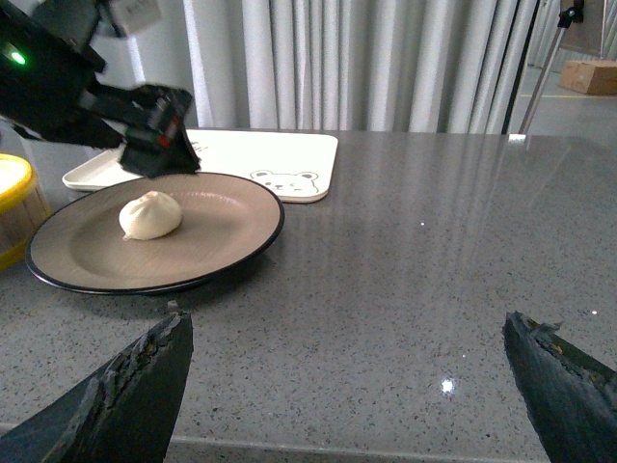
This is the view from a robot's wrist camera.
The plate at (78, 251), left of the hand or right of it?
left
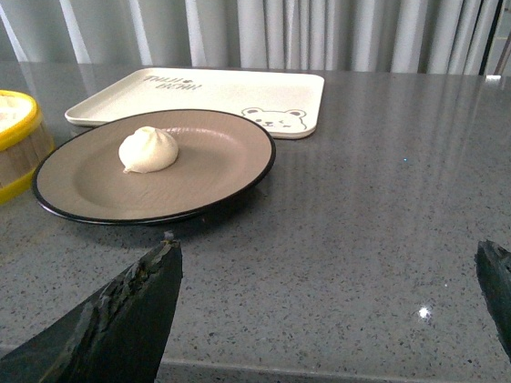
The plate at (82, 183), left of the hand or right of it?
left
